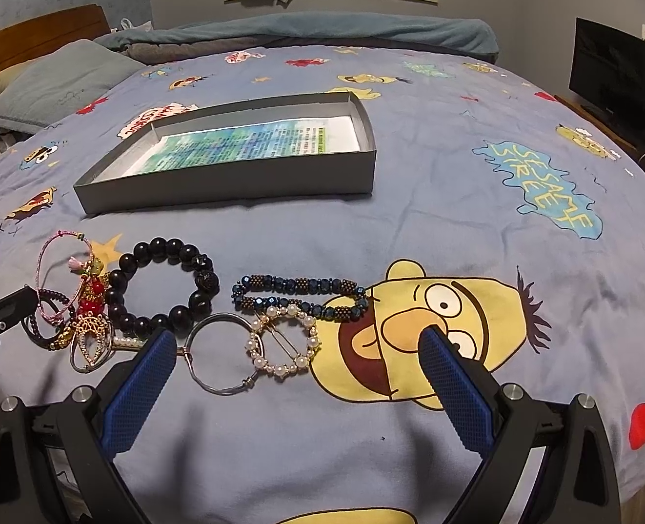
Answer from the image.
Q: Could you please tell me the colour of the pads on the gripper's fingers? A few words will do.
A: Dark blue
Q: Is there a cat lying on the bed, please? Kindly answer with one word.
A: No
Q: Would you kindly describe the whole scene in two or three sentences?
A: A gripper reaches over a bed covered with a blue sheet printed with colourful cartoon faces. Several bracelets and other pieces of jewellery lie on the sheet near an open, shallow grey box. A pillow and folded bedding are at the back, with a dark screen off to the right.
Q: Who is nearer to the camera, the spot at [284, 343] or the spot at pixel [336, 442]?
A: the spot at pixel [336, 442]
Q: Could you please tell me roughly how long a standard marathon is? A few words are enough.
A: About 42.2 kilometres
